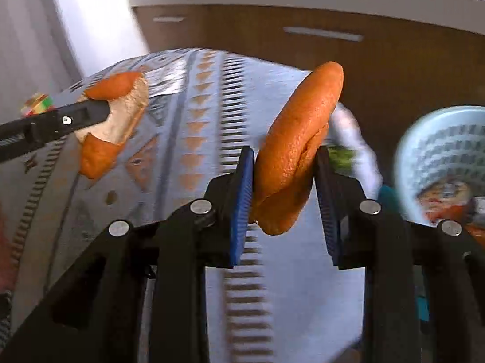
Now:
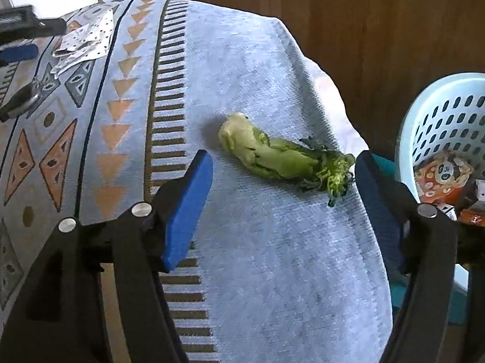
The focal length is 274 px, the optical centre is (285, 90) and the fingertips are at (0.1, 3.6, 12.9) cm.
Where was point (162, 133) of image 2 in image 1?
[230, 142]
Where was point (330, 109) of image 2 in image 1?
[354, 143]
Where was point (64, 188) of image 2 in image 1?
[151, 176]
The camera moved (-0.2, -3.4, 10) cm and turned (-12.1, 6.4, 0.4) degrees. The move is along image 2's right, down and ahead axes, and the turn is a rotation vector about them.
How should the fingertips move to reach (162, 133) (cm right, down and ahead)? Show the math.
In image 1: (230, 142)
Lens distortion: noticeable, but triangulation still works here
Without the rotation = (230, 142) rotated by (12.1, -6.4, -0.4) degrees = (199, 85)
Shift in y = 85 - 133 = -48 px
Pixels from centre = 85 - 90 = -5 px
Depth = (focal length * move down - pixels from centre * move ahead) / shift = (274 * (-3.4) - (-5) * 10) / (-48) = (-931.6 - (-50)) / (-48) = -881.6 / (-48) = 18.4 cm
Right of the camera ≈ -9.0 cm
Down from the camera ≈ 3.2 cm
From the fingertips = (right, down, depth) - fingertips = (-9.0, 3.2, 18.4) - (0.1, 3.6, 12.9) = (-9.1, -0.4, 5.5) cm
Between the fingers? no
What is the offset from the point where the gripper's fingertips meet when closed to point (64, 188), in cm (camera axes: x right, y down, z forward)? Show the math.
In image 1: (151, 176)
Lens distortion: too large to triangulate
Estimated depth ≈ 14.4 cm
Right of the camera ≈ -16.4 cm
Down from the camera ≈ 7.3 cm
From the fingertips = (right, down, depth) - fingertips = (-16.4, 7.3, 14.4) - (0.1, 3.6, 12.9) = (-16.5, 3.7, 1.5) cm
Between the fingers? no
